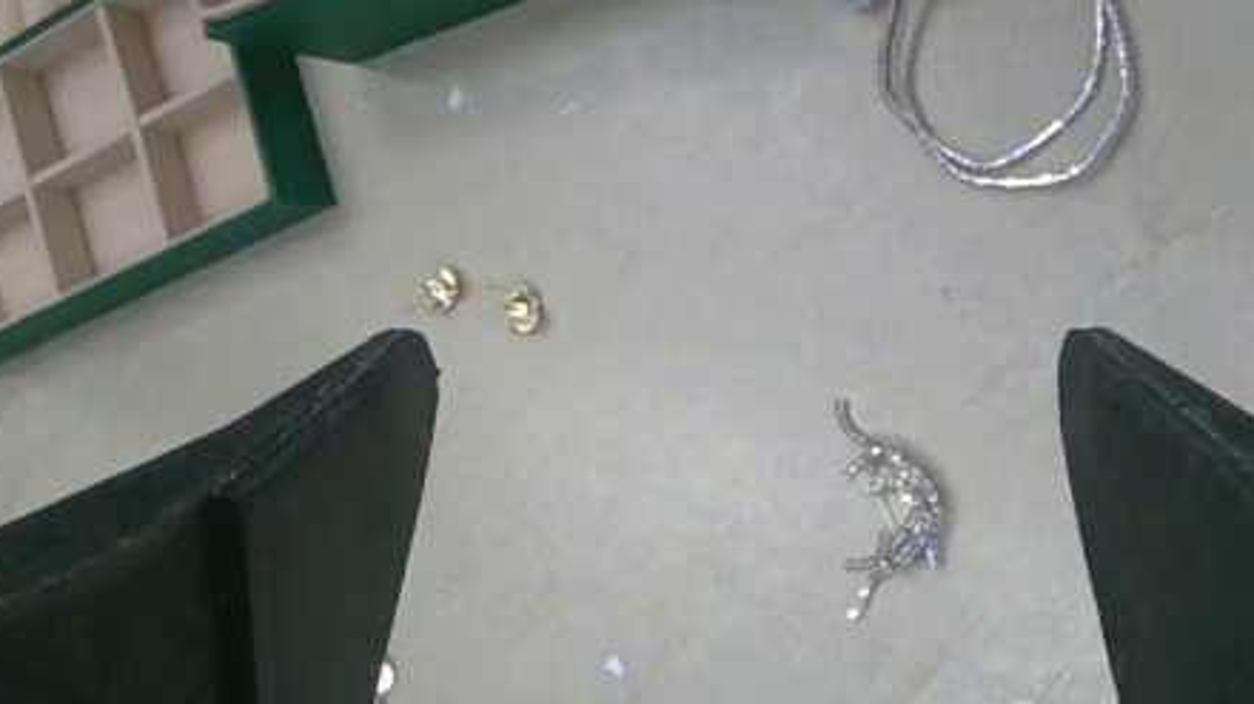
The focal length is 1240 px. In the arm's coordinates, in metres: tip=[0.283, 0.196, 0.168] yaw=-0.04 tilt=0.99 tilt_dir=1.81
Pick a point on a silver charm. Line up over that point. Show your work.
Silver charm: at (896, 474)
Going straight down, the gripper lands at: (1009, 310)
Error right in the image ≈ -0.028 m
Error up in the image ≈ -0.041 m
Image right, in the arm's axes = (cos(yaw), sin(yaw)) = (cos(-0.04), sin(-0.04)) = (0.999, -0.040)
Image up, in the arm's axes = (-sin(yaw), cos(yaw)) = (0.040, 0.999)
Move = error right × image right + error up × image up = -0.028 × (0.999, -0.040) + (-0.041) × (0.040, 0.999) = (-0.030, -0.040) m
New position = tip + move = (0.283, 0.196) + (-0.030, -0.040) = (0.253, 0.156) m
Length of the move = √((-0.030)² + (-0.040)²) = 0.050 m
Lined up before the move (within 0.02 m)? 0.050 ≥ 0.02, so no
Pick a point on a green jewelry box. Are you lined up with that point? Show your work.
Green jewelry box: at (41, 149)
Going straight down, the gripper lands at: (1009, 310)
Error right in the image ≈ -0.317 m
Error up in the image ≈ 0.049 m
Image right, in the arm's axes = (cos(yaw), sin(yaw)) = (cos(-0.04), sin(-0.04)) = (0.999, -0.040)
Image up, in the arm's axes = (-sin(yaw), cos(yaw)) = (0.040, 0.999)
Move = error right × image right + error up × image up = -0.317 × (0.999, -0.040) + 0.049 × (0.040, 0.999) = (-0.315, 0.062) m
New position = tip + move = (0.283, 0.196) + (-0.315, 0.062) = (-0.032, 0.258) m
Length of the move = √((-0.315)² + 0.062²) = 0.321 m
Lined up (within 0.02 m)? 0.321 ≥ 0.02, so no
